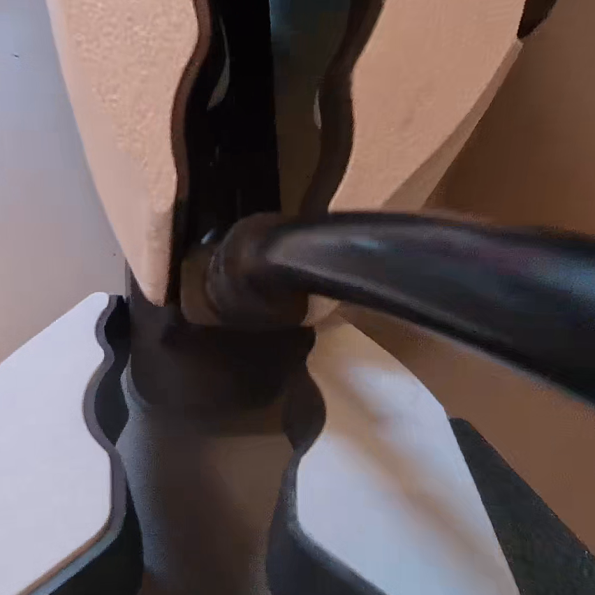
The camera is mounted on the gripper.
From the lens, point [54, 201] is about 15.2 centimeters away.
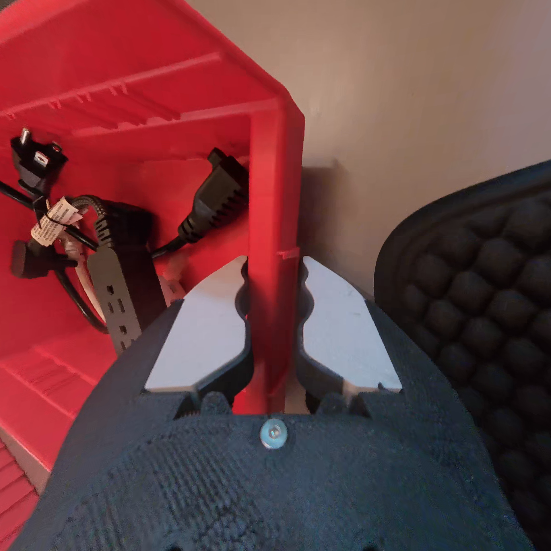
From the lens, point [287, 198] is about 10.4 centimeters away.
